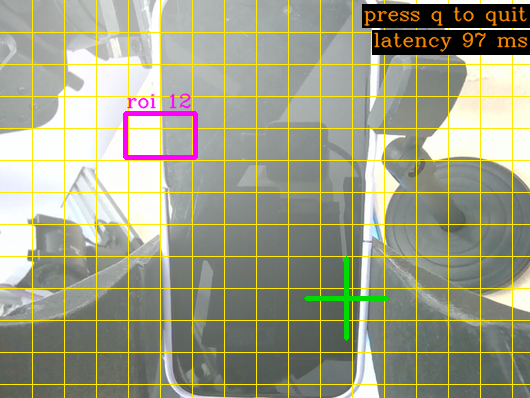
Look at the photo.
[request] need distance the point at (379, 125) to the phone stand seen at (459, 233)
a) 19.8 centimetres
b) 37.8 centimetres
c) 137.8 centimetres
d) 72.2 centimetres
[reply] a
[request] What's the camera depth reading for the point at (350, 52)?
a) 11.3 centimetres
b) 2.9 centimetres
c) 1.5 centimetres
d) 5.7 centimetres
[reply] a
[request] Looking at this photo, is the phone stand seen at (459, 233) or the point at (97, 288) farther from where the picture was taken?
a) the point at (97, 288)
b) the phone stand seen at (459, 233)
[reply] b
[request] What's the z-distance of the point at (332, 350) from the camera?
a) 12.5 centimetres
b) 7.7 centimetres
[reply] a
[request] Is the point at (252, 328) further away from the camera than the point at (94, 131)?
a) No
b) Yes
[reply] a
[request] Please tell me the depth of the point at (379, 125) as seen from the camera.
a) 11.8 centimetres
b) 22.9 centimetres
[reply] a
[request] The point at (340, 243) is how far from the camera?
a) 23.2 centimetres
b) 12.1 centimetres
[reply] b
